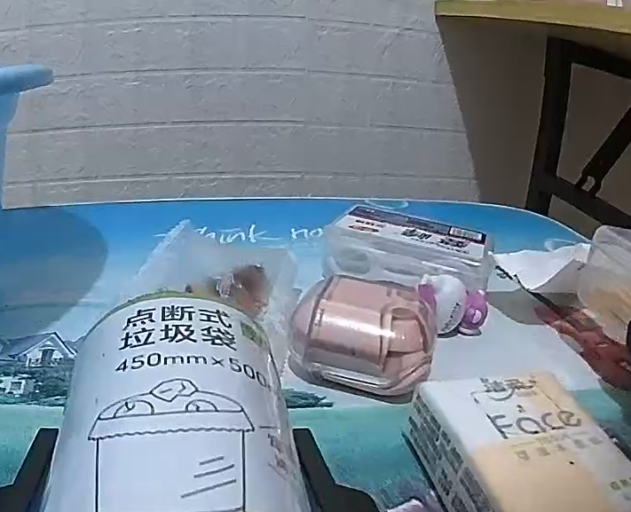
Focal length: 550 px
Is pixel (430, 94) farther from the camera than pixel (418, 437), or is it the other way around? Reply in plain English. I think pixel (430, 94).
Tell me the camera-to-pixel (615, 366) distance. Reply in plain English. Around 208 millimetres.
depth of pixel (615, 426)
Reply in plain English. Close to 169 millimetres.
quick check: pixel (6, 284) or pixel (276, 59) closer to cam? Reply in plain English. pixel (6, 284)
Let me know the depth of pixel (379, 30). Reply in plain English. Roughly 764 millimetres from the viewpoint.
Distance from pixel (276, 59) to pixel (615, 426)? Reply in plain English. About 683 millimetres apart.
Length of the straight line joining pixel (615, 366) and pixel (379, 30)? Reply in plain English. About 670 millimetres.
